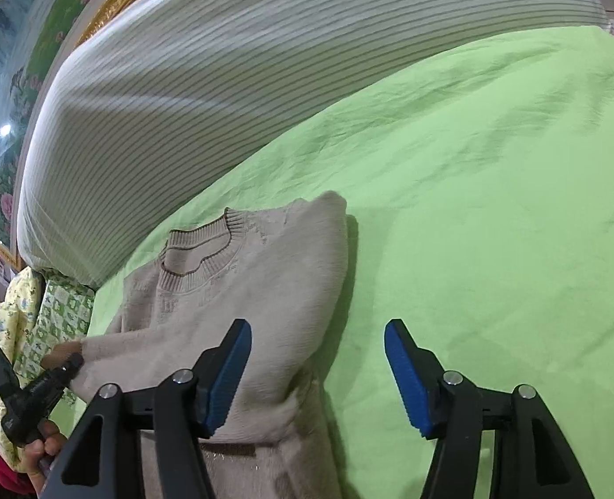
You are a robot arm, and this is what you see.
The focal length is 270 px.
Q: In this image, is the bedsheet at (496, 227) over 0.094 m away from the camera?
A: Yes
